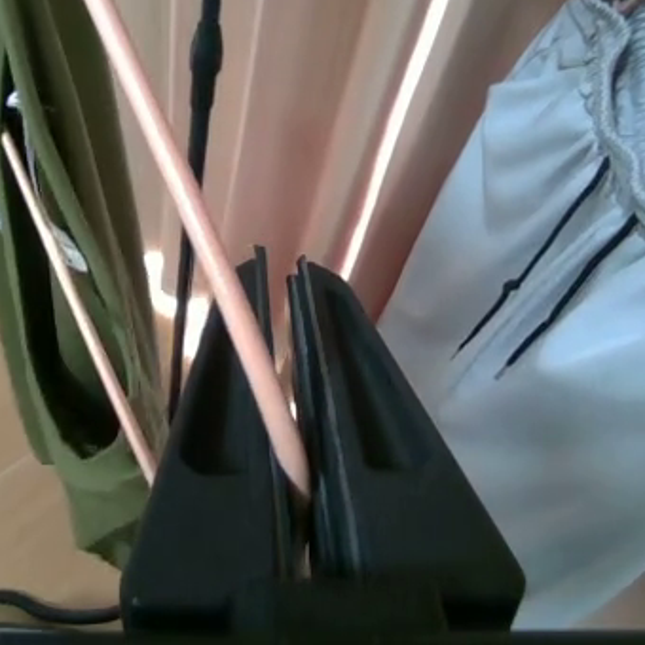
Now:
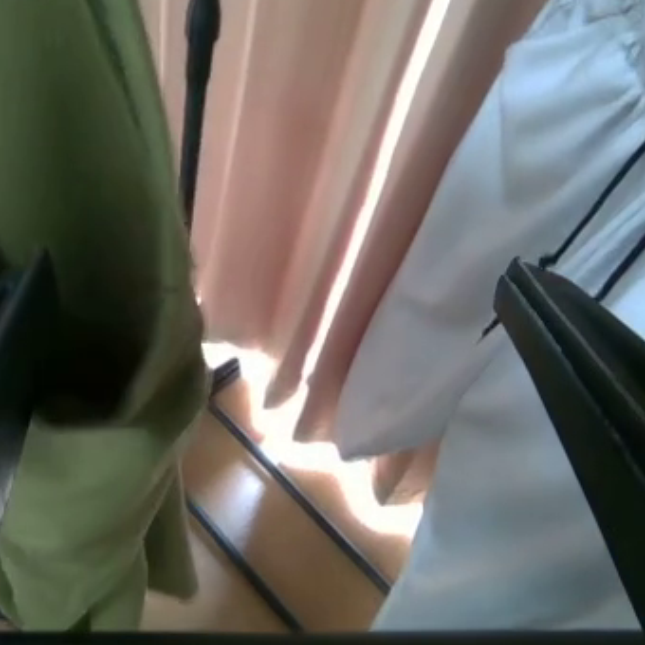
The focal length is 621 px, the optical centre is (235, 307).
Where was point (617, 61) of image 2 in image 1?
[578, 108]
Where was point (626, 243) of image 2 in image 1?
[573, 274]
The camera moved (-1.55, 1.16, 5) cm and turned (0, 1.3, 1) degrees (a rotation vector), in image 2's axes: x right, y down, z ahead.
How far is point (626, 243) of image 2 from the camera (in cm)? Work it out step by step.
Match in image 1: (573, 274)
Lens distortion: small
With the camera's turn undone = (573, 274) rotated by (0, -1.3, -1) degrees = (554, 269)
Parallax in x = 554 - 626 = -72 px
Pixels from centre = 554 - 235 = 319 px
Depth = (focal length * move right - pixels from centre * move ahead) / parallax = (621 * (-1.55) - 319 * 5) / (-72) = (-962.55 - 1595) / (-72) = -2557.55 / (-72) = 35.5 cm
